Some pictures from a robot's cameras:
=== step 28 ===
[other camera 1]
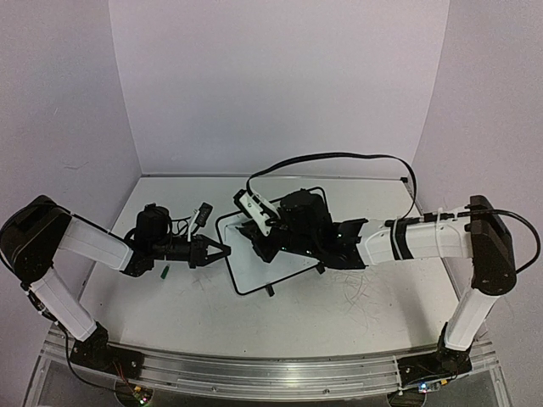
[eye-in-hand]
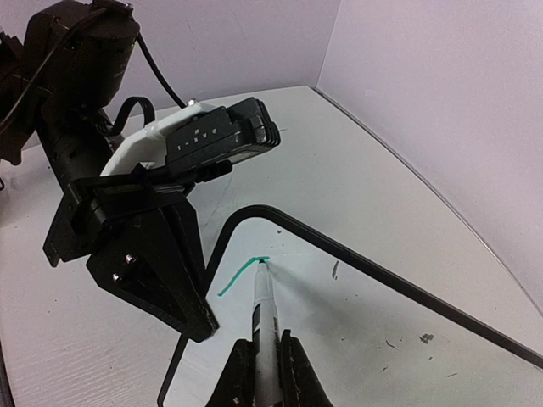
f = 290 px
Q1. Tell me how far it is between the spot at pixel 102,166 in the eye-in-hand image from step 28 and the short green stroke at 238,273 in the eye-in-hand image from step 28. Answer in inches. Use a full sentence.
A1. The spot at pixel 102,166 in the eye-in-hand image from step 28 and the short green stroke at 238,273 in the eye-in-hand image from step 28 are 3.9 in apart.

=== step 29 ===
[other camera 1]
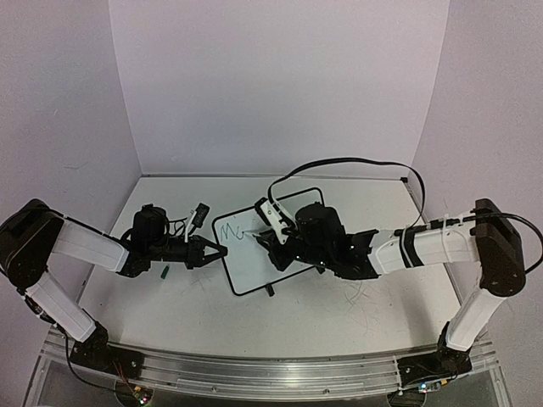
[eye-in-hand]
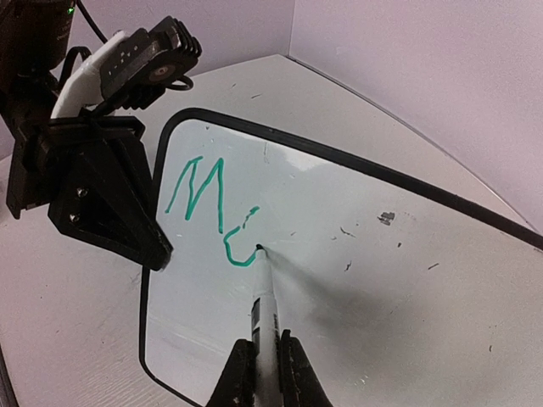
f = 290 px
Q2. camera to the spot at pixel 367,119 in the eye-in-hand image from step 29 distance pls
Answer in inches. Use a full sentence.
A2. The spot at pixel 367,119 in the eye-in-hand image from step 29 appears at a camera distance of 20.0 in.

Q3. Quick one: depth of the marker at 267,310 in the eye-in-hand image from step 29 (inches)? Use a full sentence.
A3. The camera's distance to the marker at 267,310 in the eye-in-hand image from step 29 comes out to 3.8 in.

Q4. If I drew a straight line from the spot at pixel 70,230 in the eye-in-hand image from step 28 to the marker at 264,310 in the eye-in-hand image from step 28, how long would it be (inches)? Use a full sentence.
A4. Measured in 3D, the distance from the spot at pixel 70,230 in the eye-in-hand image from step 28 to the marker at 264,310 in the eye-in-hand image from step 28 is 3.6 in.

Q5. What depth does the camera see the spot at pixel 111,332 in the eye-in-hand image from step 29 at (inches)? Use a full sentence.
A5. The spot at pixel 111,332 in the eye-in-hand image from step 29 is at a depth of 9.6 in.

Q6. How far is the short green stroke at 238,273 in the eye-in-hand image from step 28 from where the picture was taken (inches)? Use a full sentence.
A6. The distance between the lens and the short green stroke at 238,273 in the eye-in-hand image from step 28 is 5.4 in.

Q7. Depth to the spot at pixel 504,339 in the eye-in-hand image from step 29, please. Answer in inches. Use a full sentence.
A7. The spot at pixel 504,339 in the eye-in-hand image from step 29 has a depth from the camera of 4.0 in.

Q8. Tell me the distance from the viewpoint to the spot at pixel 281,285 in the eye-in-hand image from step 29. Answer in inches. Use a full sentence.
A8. The camera is separated from the spot at pixel 281,285 in the eye-in-hand image from step 29 by 5.3 in.

